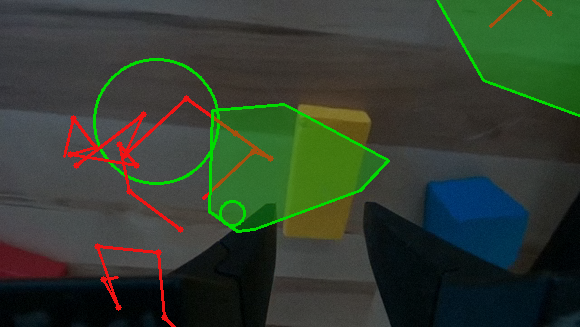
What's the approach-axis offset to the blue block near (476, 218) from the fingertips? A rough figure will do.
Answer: 8 millimetres.
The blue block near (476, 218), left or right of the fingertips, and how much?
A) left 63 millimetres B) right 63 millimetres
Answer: B)
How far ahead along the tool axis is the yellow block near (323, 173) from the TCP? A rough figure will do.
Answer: 20 millimetres.
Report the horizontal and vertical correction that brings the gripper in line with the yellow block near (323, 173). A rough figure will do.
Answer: Right 2 millimetres, up 9 millimetres.
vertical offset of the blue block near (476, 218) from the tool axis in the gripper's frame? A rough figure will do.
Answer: Down 6 millimetres.
